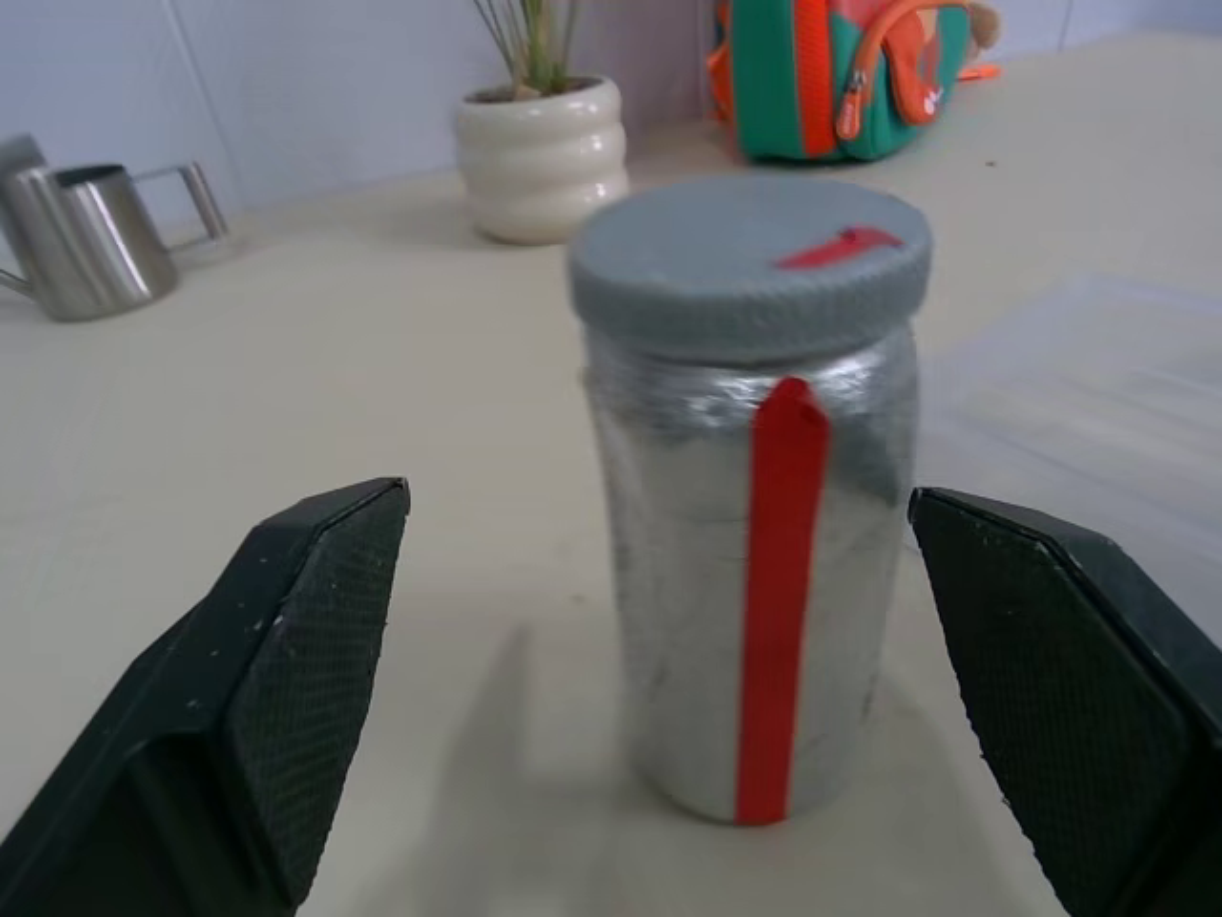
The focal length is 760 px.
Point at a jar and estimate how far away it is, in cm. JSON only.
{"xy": [751, 516], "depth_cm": 8.9}
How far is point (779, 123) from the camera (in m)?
0.447
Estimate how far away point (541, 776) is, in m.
0.139
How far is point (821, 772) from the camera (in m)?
0.119
